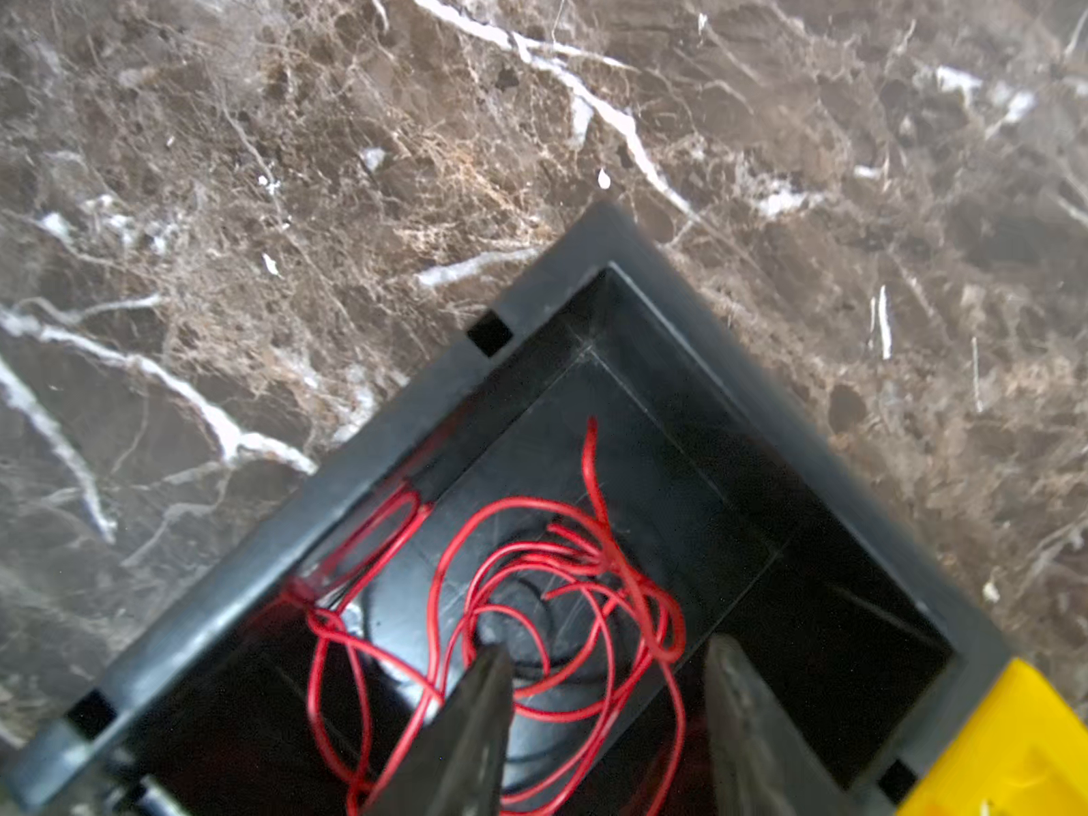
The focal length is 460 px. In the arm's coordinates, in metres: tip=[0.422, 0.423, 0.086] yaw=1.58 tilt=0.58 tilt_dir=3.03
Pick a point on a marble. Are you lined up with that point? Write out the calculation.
Marble: at (951, 192)
Where the gripper would land: (595, 586)
Offset right in the image ≈ 0.141 m
Offset up in the image ≈ 0.140 m
Image right, in the arm's axes = (cos(yaw), sin(yaw)) = (cos(1.58), sin(1.58)) = (-0.009, 1.000)
Image up, in the arm's axes = (-sin(yaw), cos(yaw)) = (-1.000, -0.009)
Move = offset right × image right + offset up × image up = 0.141 × (-0.009, 1.000) + 0.140 × (-1.000, -0.009) = (-0.141, 0.140) m
Goal = tip + move = (0.422, 0.423) + (-0.141, 0.140) = (0.281, 0.563) m
Length of the move = √((-0.141)² + 0.140²) = 0.199 m
Lined up (within 0.02 m)? 0.199 ≥ 0.02, so no
